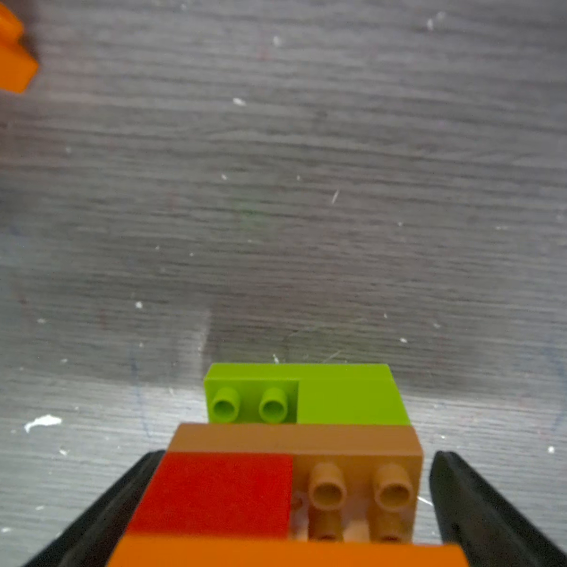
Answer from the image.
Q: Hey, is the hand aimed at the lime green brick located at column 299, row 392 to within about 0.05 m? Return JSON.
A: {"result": true}
